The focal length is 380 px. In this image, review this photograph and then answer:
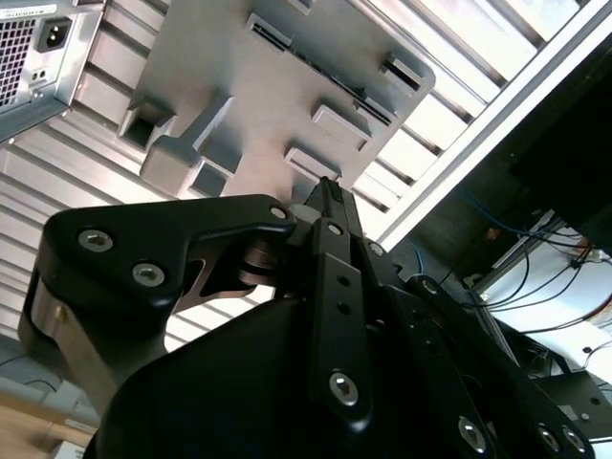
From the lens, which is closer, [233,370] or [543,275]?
[233,370]

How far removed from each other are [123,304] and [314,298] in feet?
0.129

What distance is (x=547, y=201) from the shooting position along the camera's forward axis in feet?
3.570

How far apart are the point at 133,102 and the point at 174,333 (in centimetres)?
31.0

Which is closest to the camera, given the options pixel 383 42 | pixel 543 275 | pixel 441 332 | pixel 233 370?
pixel 233 370

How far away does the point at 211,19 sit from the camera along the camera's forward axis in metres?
0.304

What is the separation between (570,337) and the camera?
147.5 centimetres

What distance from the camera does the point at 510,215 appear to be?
1306 mm

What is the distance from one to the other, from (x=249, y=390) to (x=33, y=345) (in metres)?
0.056

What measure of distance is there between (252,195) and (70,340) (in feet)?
0.202

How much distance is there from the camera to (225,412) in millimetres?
61

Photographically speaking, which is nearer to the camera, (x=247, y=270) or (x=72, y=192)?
(x=247, y=270)

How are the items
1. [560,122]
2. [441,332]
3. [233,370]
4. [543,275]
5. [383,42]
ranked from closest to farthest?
[233,370] < [441,332] < [383,42] < [560,122] < [543,275]

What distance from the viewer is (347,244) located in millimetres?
116

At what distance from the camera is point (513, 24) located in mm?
307

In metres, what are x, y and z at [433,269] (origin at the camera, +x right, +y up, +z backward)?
(0.512, -0.170, -1.507)

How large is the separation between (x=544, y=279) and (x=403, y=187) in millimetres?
1209

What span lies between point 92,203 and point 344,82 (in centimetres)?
29.3

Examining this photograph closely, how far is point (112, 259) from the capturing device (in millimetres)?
75

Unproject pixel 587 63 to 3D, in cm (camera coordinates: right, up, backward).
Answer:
(79.6, 45.9, -105.5)

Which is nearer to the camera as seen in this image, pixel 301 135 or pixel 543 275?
pixel 301 135

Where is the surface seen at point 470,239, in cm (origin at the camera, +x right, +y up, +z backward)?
(62.4, -4.9, -141.9)

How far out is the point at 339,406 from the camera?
63 mm
